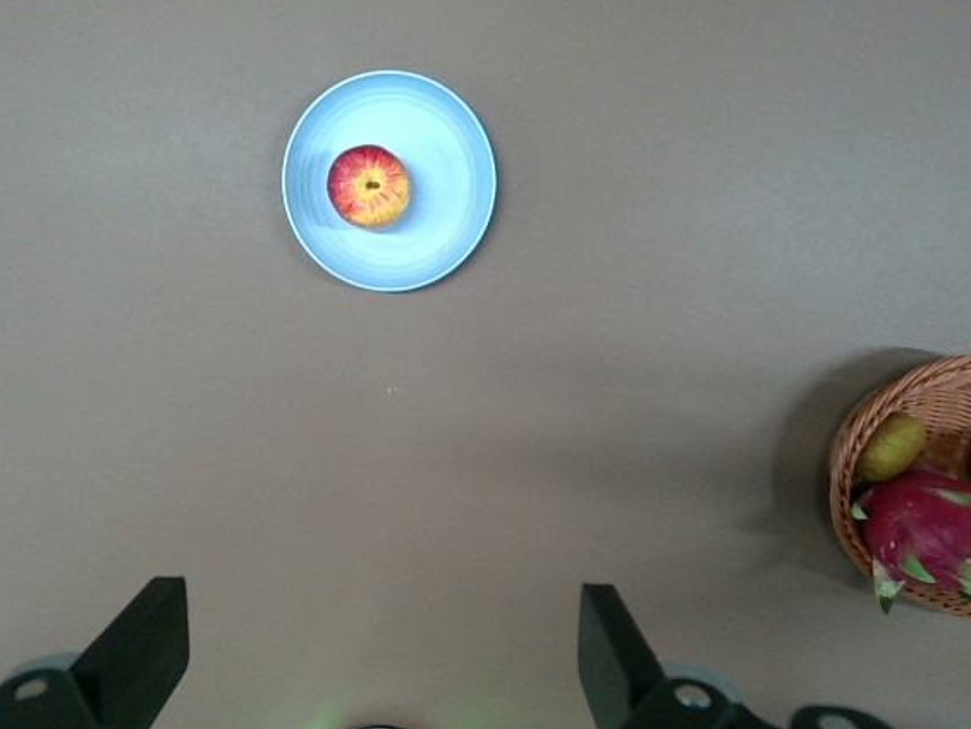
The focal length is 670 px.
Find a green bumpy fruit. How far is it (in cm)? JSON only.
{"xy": [892, 447], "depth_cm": 60.8}
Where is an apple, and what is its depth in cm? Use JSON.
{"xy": [370, 181], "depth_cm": 58.0}
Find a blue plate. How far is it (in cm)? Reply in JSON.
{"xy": [404, 112], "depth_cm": 61.8}
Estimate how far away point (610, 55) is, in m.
0.62
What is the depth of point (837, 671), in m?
0.72
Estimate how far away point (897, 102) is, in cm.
61.8
